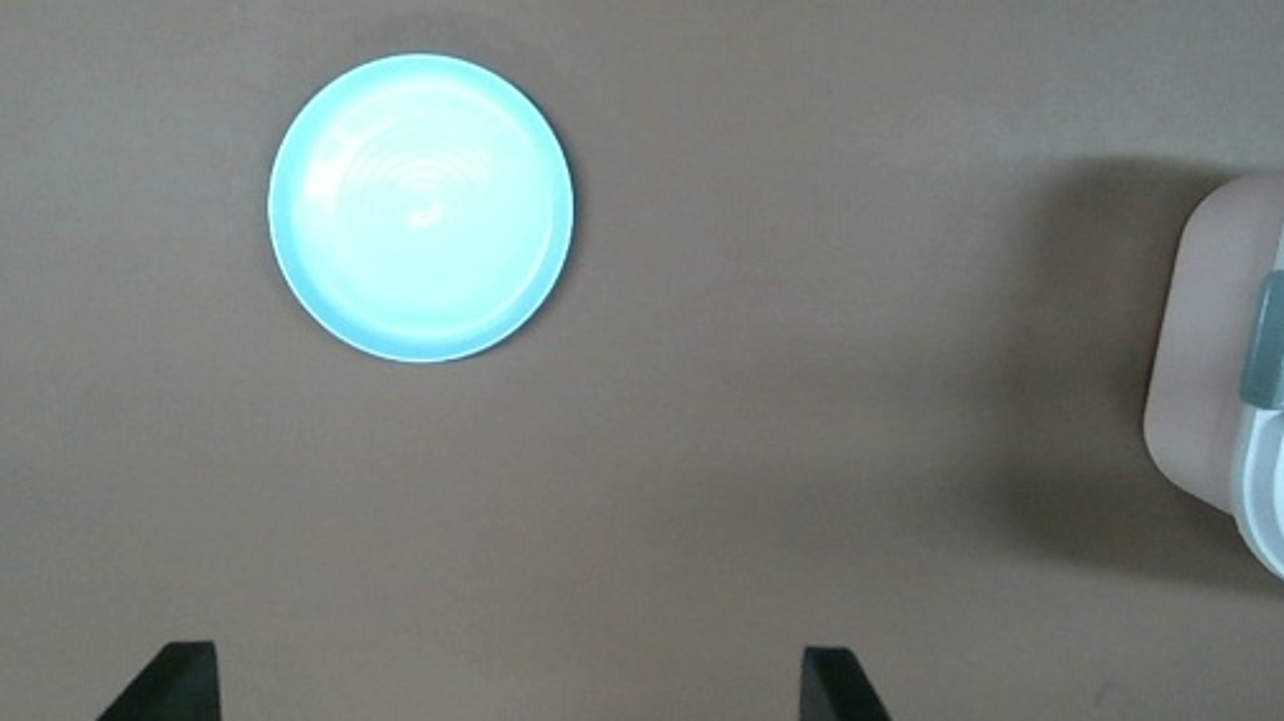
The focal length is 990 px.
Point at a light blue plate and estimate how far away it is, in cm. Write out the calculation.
Position in the image: (419, 184)
Edge pixels: (420, 54), (420, 360)
Size in the image = 360 - 54 = 306 px
True size ≈ 18.5 cm
Depth = focal length * true size / size in the image = 990 * 18.5 / 306 = 59.9 cm
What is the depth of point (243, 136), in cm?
61.5
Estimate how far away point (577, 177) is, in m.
0.61
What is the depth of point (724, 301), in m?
0.61
